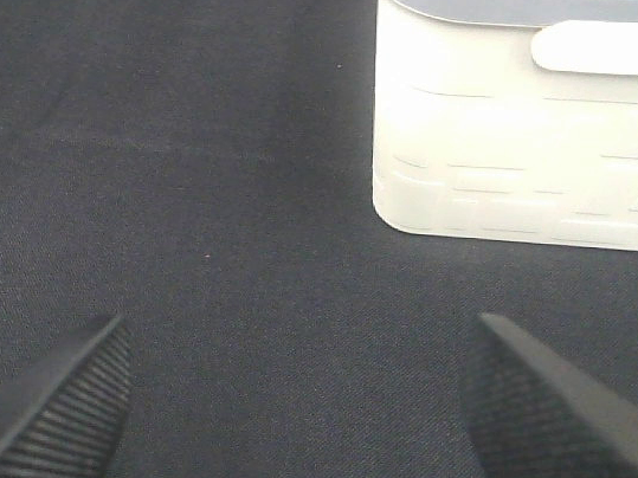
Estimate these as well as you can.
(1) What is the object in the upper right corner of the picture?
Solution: A white plastic basket or bin
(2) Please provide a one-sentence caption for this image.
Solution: A gripper's two ridged fingers hover above a dark fabric surface beside a partly visible pale container.
(3) What is the true 3D distance from the white basket at pixel (509, 141) to the black table cover at pixel (155, 176) in cm?
Solution: 27.0
(4) What distance separates the black table cover at pixel (155, 176) from the camera in cm?
Solution: 47.2
(5) How far off is the white basket at pixel (509, 141) from whoever took this picture in cm?
Solution: 36.4
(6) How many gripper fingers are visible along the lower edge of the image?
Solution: Two fingers
(7) i need the depth for pixel (153, 432)
Measure in cm.
Solution: 35.4
